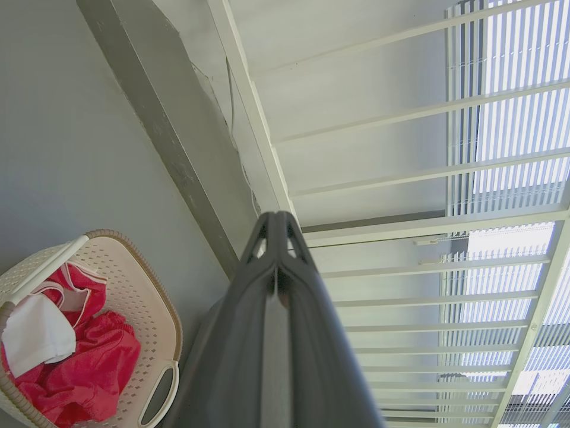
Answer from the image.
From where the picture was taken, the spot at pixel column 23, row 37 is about 41.4 centimetres away.
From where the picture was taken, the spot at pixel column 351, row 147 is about 96.7 centimetres away.
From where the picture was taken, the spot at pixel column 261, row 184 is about 109.3 centimetres away.
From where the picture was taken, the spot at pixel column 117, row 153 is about 58.2 centimetres away.
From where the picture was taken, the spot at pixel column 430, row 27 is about 61.6 centimetres away.
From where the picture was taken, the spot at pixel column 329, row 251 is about 127.3 centimetres away.
